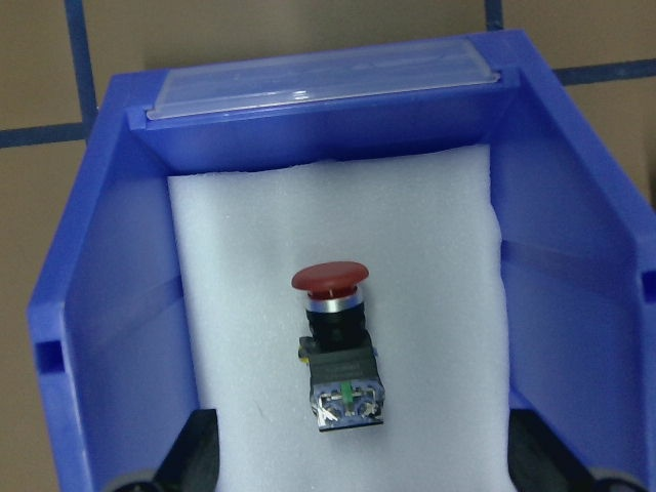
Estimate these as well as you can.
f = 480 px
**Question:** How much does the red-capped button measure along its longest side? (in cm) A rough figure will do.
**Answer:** 4 cm

